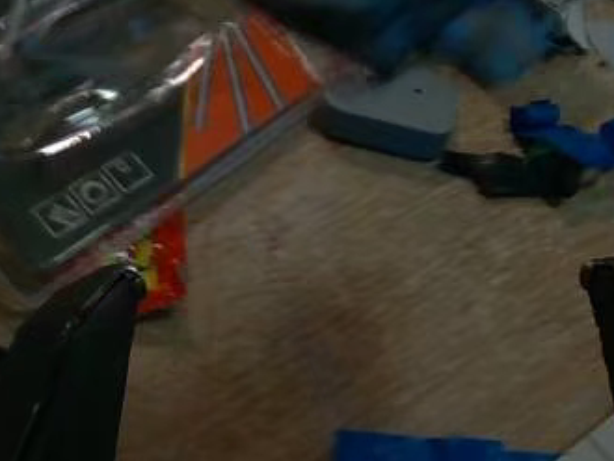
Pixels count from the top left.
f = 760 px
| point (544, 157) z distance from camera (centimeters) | 27.4 |
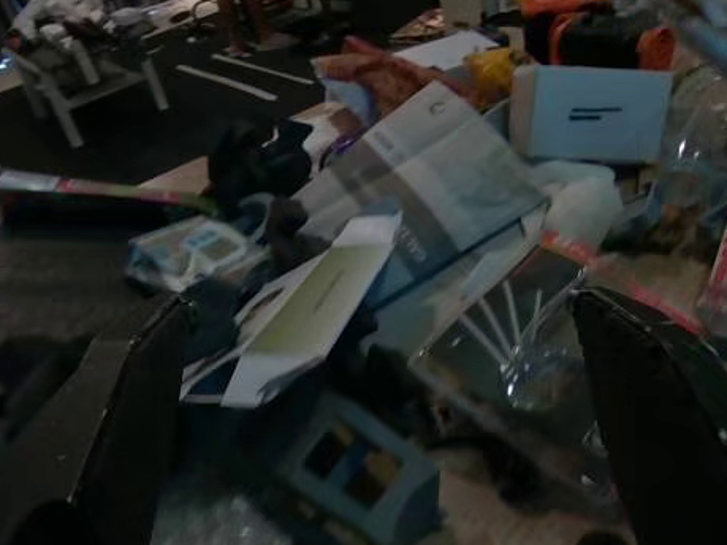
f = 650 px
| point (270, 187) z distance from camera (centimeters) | 53.0 |
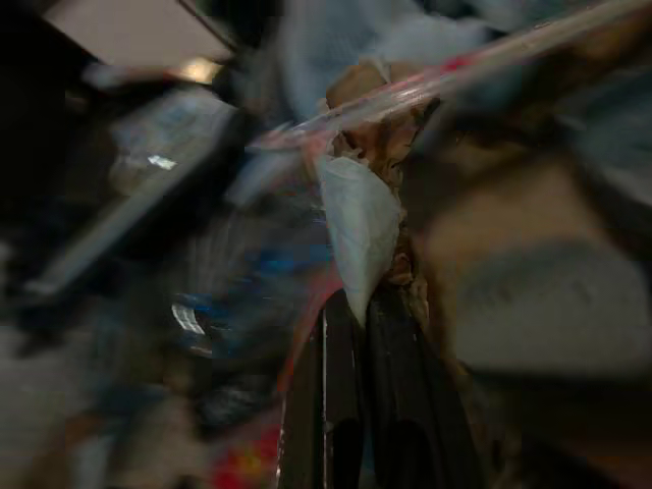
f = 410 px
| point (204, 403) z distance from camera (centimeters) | 17.8 |
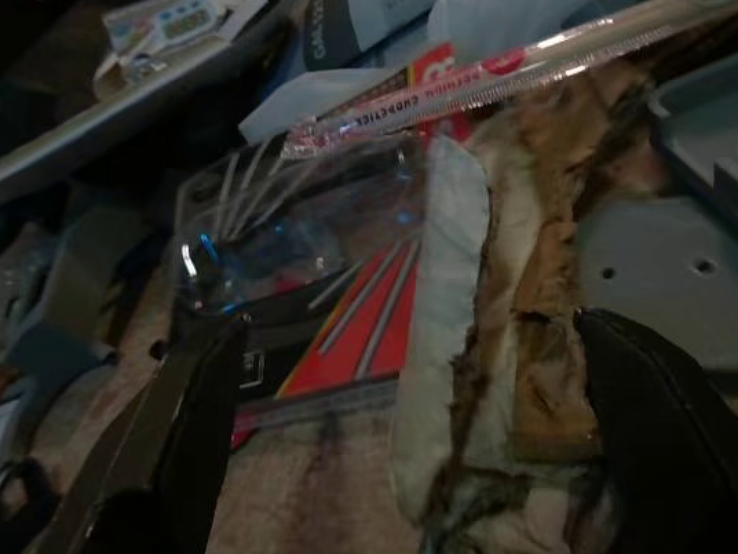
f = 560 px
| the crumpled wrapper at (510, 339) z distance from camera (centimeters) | 10.8 |
